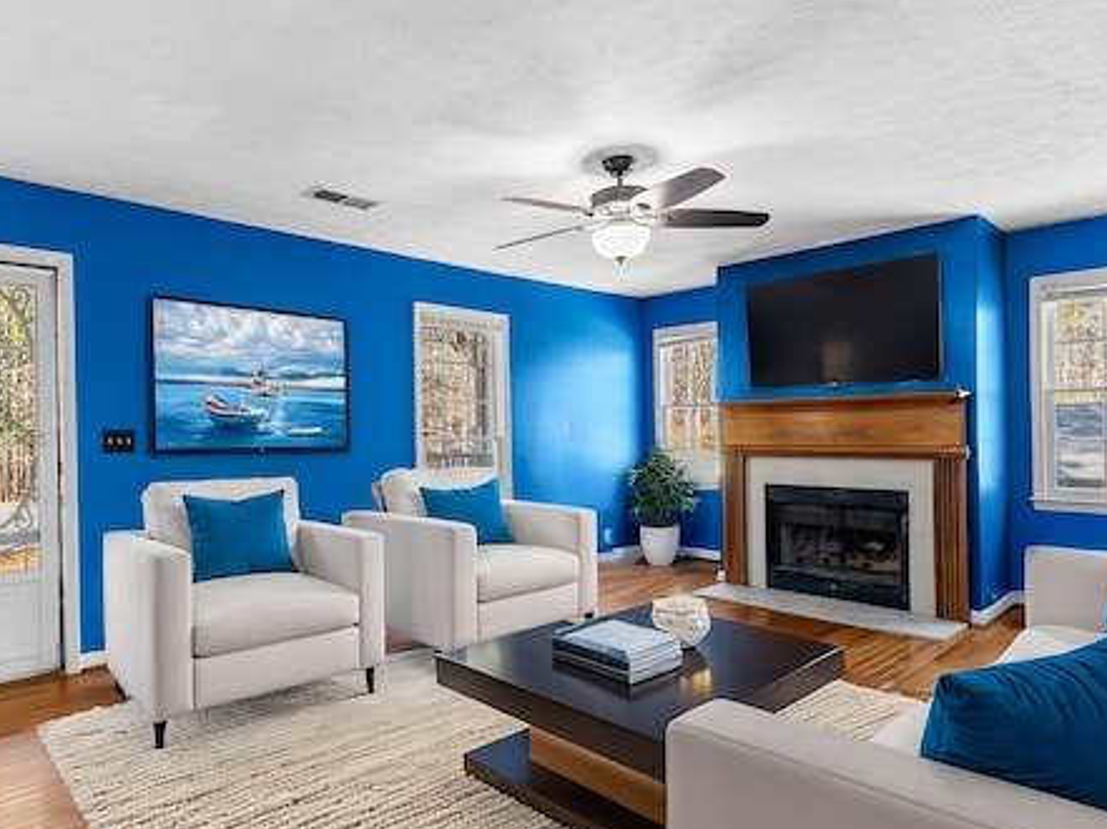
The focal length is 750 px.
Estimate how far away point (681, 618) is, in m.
2.475
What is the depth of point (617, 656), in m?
2.260
